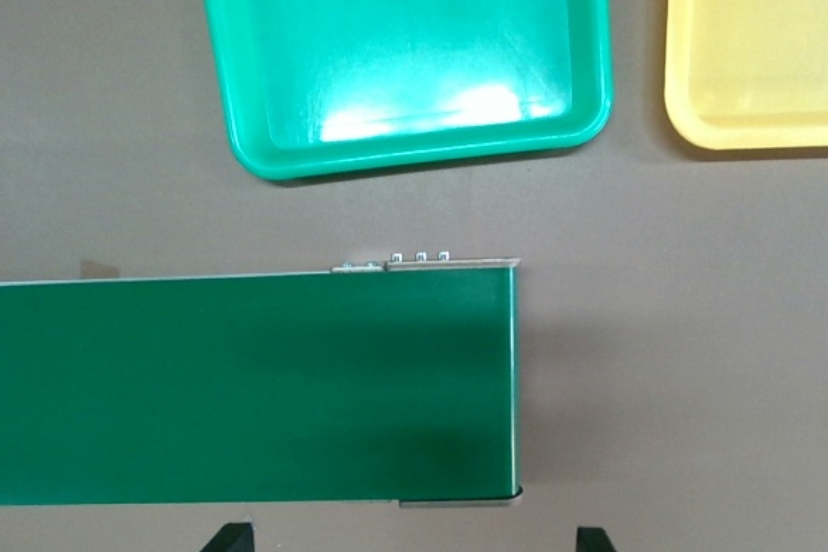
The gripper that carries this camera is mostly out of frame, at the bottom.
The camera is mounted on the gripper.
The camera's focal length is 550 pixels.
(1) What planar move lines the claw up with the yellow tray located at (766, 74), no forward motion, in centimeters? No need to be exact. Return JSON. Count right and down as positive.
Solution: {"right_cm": 22, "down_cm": -21}
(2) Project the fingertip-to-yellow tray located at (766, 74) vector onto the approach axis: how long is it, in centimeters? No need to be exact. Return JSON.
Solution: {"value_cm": 22}
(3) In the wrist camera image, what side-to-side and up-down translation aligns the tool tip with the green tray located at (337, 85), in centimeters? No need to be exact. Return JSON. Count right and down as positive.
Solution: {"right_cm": -7, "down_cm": -21}
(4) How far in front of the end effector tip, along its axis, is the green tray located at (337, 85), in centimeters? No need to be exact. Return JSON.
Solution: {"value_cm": 24}
